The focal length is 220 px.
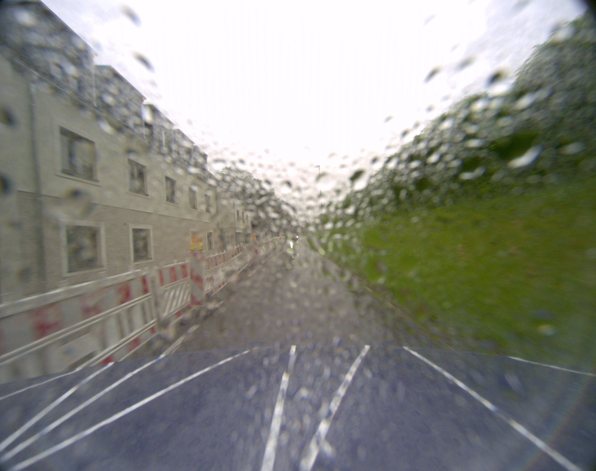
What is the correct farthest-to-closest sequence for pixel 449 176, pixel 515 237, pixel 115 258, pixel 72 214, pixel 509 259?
pixel 449 176 > pixel 115 258 > pixel 72 214 > pixel 515 237 > pixel 509 259

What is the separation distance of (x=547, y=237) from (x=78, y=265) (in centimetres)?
1131

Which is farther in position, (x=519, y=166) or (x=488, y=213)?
(x=519, y=166)

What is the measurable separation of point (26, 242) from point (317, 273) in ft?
27.5

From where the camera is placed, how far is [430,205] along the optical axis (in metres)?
10.3

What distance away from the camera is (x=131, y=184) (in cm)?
906

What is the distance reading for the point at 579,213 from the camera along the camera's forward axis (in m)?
3.64

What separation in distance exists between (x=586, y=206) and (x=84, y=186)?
39.1ft

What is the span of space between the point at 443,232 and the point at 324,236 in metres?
20.6

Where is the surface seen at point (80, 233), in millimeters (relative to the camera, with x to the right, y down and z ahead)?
(-6886, -60, 6801)

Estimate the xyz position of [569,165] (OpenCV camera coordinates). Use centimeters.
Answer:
(599, -154, 494)

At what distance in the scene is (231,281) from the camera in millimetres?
7240

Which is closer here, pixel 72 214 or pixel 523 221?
pixel 523 221

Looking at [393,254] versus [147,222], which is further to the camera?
[147,222]

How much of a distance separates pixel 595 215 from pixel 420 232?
164 inches

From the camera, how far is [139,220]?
914cm

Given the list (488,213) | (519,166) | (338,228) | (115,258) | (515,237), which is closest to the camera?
(515,237)

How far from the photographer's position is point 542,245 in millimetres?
3549

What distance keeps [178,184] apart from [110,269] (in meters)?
6.42

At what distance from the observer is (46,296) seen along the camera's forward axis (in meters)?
5.61

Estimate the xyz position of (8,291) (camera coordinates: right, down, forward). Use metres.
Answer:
(-6.85, 1.32, 5.05)

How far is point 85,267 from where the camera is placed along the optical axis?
23.1ft

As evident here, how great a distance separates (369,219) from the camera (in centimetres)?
1738
